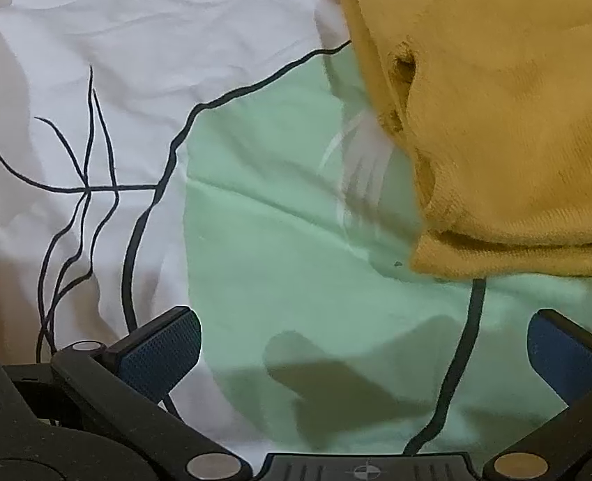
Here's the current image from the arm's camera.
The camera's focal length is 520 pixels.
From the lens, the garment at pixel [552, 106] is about 184 millimetres away.
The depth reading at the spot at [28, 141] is 221 millimetres.
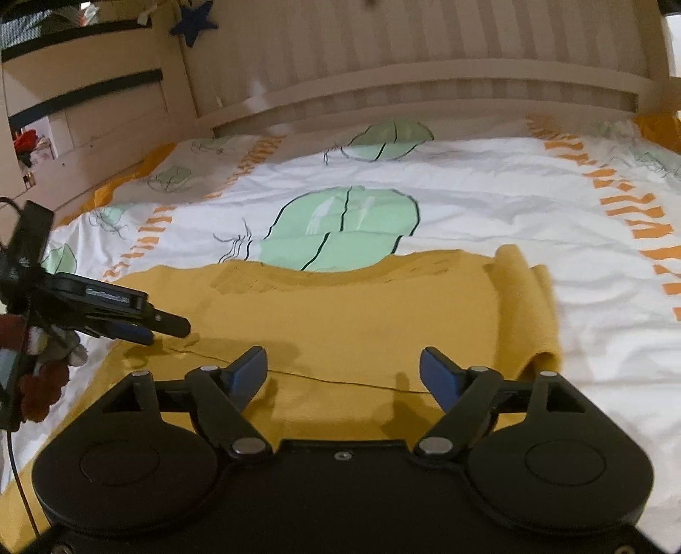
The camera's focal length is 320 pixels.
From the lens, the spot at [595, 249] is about 233 millimetres away.
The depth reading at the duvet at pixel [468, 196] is 380 millimetres.
